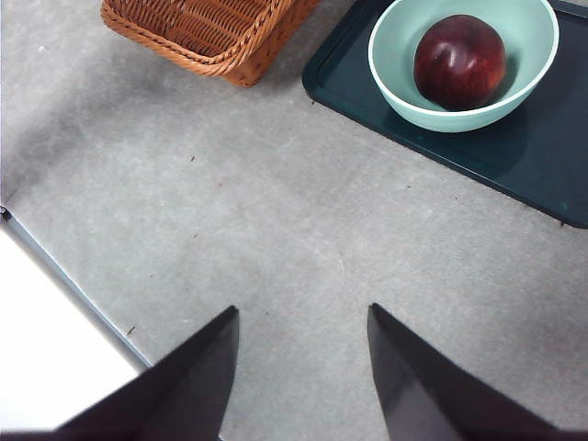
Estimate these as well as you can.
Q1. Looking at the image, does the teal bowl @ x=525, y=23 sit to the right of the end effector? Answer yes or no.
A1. yes

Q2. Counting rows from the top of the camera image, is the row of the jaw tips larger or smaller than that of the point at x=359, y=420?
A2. Smaller.

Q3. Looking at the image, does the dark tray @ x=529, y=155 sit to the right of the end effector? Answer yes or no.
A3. yes

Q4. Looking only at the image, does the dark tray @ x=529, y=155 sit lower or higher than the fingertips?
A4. Higher.

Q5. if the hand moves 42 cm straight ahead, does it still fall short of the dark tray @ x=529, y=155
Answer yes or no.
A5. no

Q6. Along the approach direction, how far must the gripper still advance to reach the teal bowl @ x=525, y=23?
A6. Roughly 8 in.

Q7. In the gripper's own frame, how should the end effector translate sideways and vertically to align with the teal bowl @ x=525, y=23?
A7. 6 in to the right, 4 in up.

